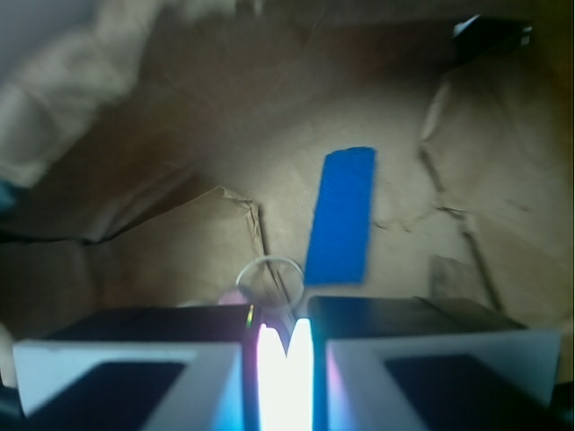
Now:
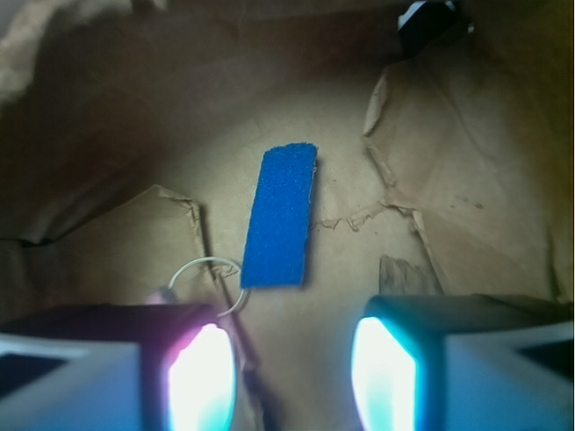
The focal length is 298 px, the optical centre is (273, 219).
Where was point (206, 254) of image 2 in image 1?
[264, 253]
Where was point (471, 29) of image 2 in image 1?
[525, 42]
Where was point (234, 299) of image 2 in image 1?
[292, 294]
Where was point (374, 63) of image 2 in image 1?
[427, 68]
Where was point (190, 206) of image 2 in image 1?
[249, 206]
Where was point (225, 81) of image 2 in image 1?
[285, 84]
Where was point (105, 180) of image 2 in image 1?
[162, 180]
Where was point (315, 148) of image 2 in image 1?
[374, 152]
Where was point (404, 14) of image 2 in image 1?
[464, 23]
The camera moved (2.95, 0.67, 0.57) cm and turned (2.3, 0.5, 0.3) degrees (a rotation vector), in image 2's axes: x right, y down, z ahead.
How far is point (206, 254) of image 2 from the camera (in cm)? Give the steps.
Match in image 1: (264, 253)
Lens distortion: small
Corrected for the turn = (264, 253) rotated by (-2.3, -0.5, -0.3) degrees = (262, 265)
Parallax in x = 262 - 206 = 56 px
Pixels from centre = 262 - 273 = -11 px
Depth = (focal length * move right - pixels from centre * move ahead) / parallax = (298 * 2.95 - (-11) * 0.57) / 56 = (879.1 - (-6.27)) / 56 = 885.37 / 56 = 15.8 cm
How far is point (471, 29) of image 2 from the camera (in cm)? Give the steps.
Match in image 1: (525, 42)
Lens distortion: too large to triangulate
Depth ~ 11.8 cm
